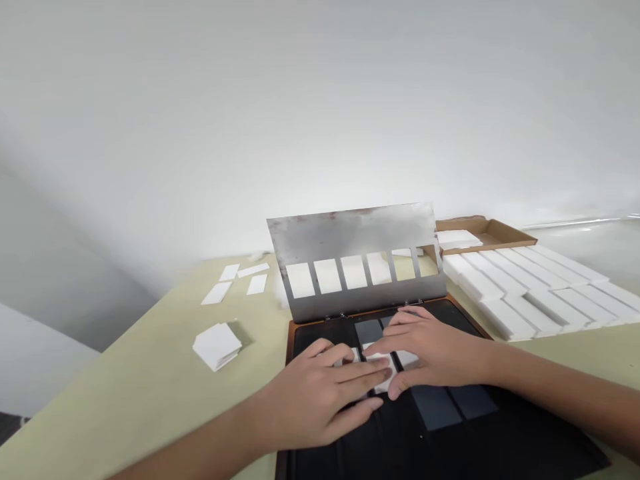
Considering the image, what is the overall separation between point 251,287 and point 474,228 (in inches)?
25.62

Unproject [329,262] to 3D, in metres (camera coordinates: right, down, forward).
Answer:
(0.018, 0.051, 0.366)

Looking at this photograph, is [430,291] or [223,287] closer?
[430,291]

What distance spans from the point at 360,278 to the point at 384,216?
150mm

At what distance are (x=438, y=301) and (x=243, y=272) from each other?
0.48 meters

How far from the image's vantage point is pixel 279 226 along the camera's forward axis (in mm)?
357

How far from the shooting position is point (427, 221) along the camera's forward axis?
350mm

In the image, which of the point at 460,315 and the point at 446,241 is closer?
the point at 460,315

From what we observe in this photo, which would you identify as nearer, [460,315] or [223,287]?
[460,315]

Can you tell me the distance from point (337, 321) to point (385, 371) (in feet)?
0.41

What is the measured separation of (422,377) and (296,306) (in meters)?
0.22

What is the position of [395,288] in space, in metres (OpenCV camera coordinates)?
(0.137, 0.117, 0.366)

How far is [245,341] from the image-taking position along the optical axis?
384mm

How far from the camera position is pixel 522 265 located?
1.200 ft

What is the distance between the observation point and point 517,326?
0.903ft

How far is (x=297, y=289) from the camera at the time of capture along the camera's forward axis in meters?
0.37

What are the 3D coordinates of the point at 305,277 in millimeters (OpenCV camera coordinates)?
(-22, 85, 369)

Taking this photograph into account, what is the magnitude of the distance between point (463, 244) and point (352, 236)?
0.38 metres

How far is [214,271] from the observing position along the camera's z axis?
2.077 feet

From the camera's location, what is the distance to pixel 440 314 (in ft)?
1.14

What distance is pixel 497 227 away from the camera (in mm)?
533
